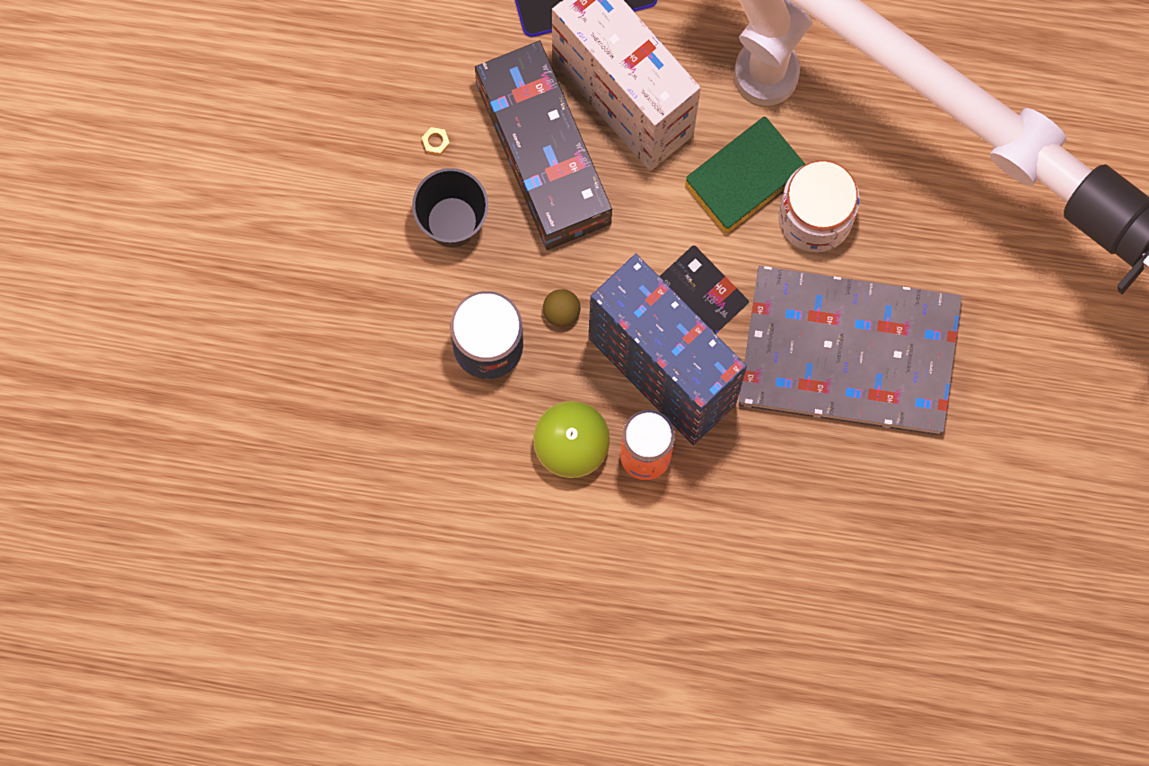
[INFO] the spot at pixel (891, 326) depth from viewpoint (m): 3.97
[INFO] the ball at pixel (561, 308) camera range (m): 3.95
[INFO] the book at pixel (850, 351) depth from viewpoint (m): 3.96
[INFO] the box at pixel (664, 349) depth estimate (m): 3.75
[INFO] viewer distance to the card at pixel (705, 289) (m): 4.00
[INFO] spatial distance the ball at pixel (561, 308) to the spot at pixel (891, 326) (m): 0.35
